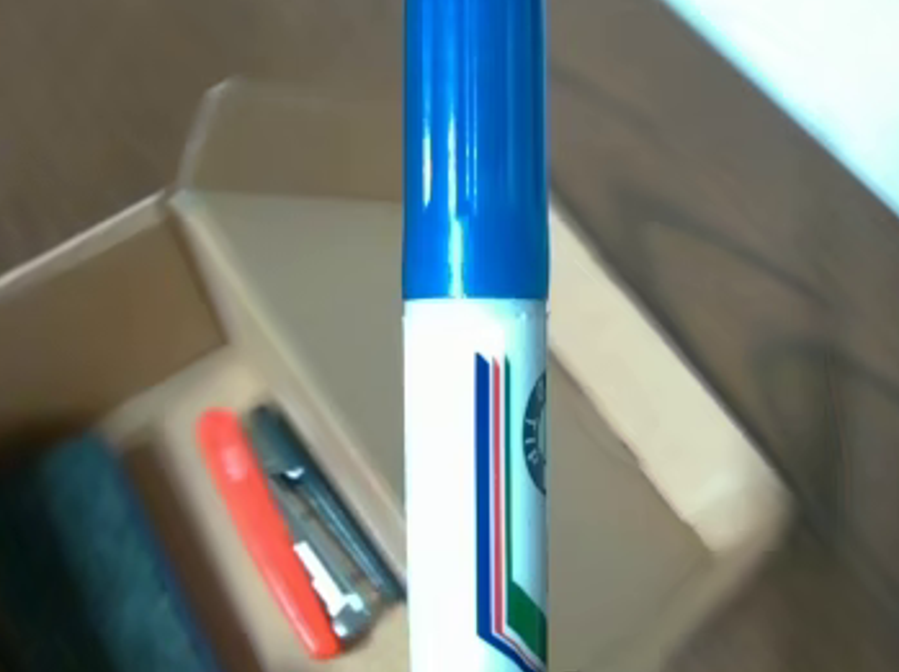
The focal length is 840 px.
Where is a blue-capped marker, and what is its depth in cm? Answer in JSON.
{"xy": [475, 47], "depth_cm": 8.1}
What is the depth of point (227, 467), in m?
0.309
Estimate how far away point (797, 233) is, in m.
0.392
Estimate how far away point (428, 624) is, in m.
0.084
